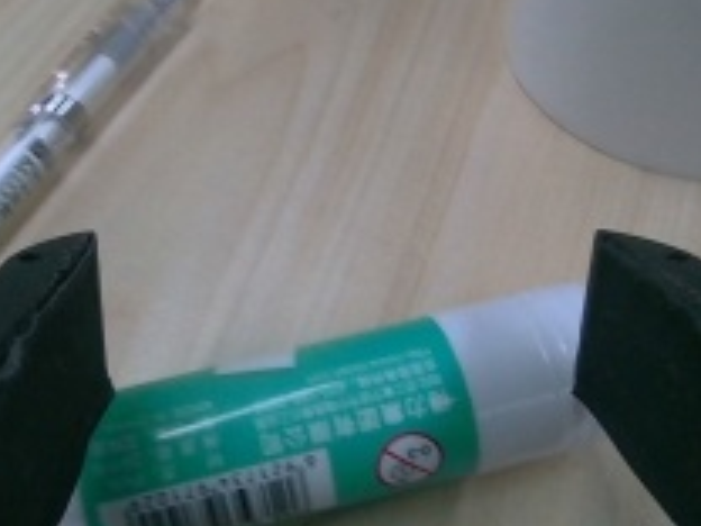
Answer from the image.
Question: What's the camera's distance to the glue stick at x=321, y=443?
Options: 34 mm | 60 mm | 105 mm
Answer: 105 mm

Question: If I'm looking through this camera, how far away is the point at x=112, y=450?
Options: 100 mm | 146 mm
Answer: 100 mm

Question: Next: depth of the point at x=160, y=170 minus depth of the point at x=251, y=517.
Options: 52 mm | 84 mm
Answer: 52 mm

Question: By how much does the camera's distance to the point at x=406, y=301 exceed its distance to the point at x=237, y=446?
Options: 42 mm | 63 mm
Answer: 42 mm

Question: Checking: how far is the point at x=267, y=257 from my camera right now?
Options: 1321 mm | 148 mm | 636 mm | 307 mm
Answer: 148 mm

Question: Is distance camera to the point at x=645, y=146 smaller than 300 mm?
Options: No | Yes
Answer: Yes

Question: What's the straight distance from the point at x=237, y=446 over to the glue stick at x=321, y=443?
Options: 12 mm | 26 mm
Answer: 12 mm

